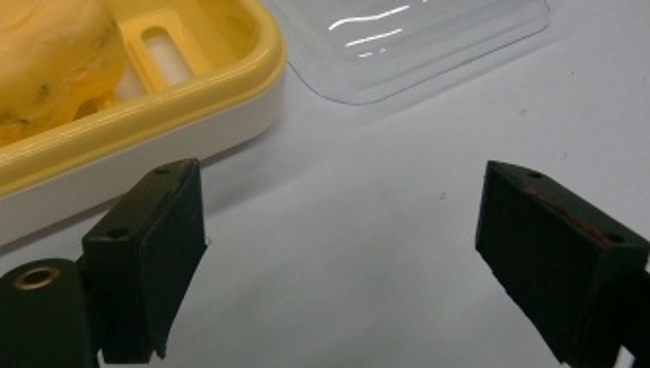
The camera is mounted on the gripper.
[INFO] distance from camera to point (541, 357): 0.12 m
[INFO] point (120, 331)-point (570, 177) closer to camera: Point (120, 331)
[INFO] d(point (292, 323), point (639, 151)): 0.14 m
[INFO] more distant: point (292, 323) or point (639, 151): Point (639, 151)
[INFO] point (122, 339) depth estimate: 0.07 m
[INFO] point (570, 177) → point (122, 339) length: 0.15 m
